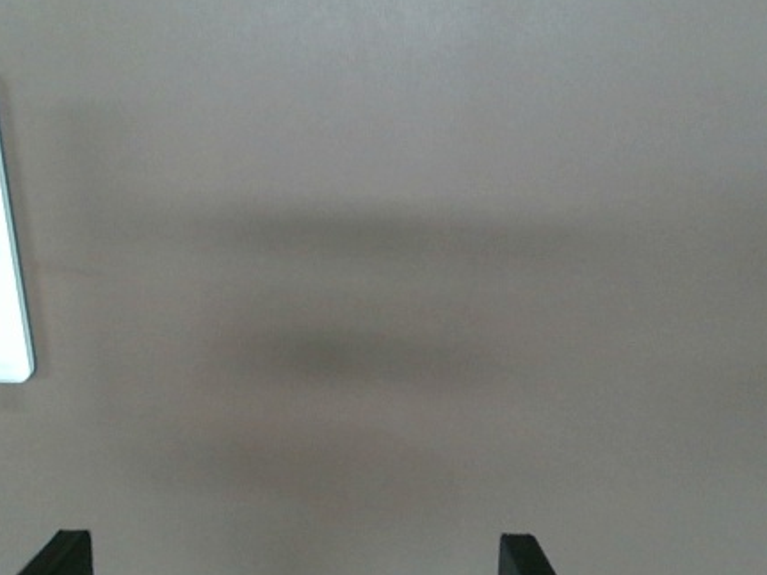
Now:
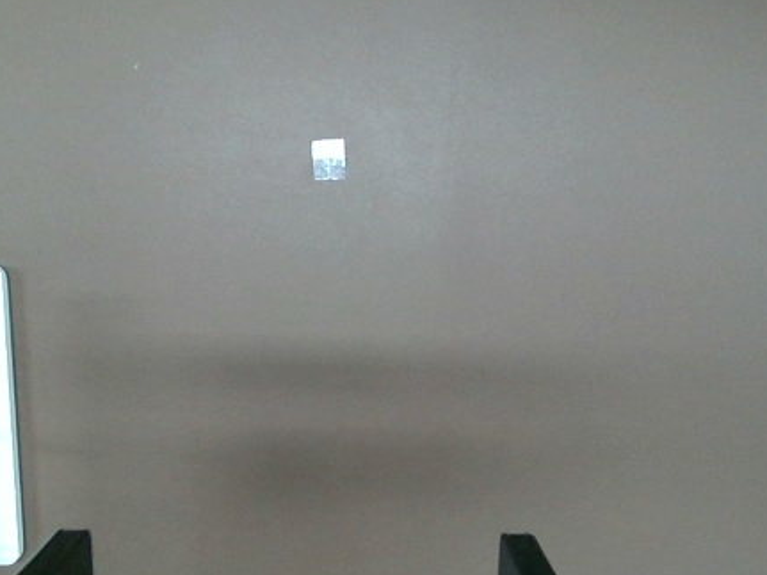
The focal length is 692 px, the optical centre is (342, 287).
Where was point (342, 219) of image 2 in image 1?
[354, 15]
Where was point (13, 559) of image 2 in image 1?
[23, 378]
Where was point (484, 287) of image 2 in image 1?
[512, 94]
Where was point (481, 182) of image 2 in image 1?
out of view
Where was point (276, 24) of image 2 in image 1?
out of view
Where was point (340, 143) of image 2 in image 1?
out of view
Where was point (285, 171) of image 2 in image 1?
out of view
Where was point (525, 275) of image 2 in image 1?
[559, 80]
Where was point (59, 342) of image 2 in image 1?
[52, 156]
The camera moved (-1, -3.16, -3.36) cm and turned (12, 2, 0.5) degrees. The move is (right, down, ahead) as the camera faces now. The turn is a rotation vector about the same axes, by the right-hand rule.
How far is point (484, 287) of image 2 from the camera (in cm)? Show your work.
Same point in image 1: (512, 94)
Lens distortion: small
Without the rotation = (512, 94) rotated by (-12, -2, -0.5) degrees = (480, 243)
Shift in y = 243 − 287 = -44 px
Pixels from centre = 243 − 287 = -44 px
Depth = (focal length × move down − pixels from centre × move ahead) ÷ shift = (692 × (-3.16) − (-44) × (-3.36)) ÷ (-44) = (-2186.72 − 147.84) ÷ (-44) = -2334.56 ÷ (-44) = 53.1 cm
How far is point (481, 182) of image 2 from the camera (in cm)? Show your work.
Same point in image 1: out of view, so can't triangulate
Depth by eye ≈ 52.4 cm
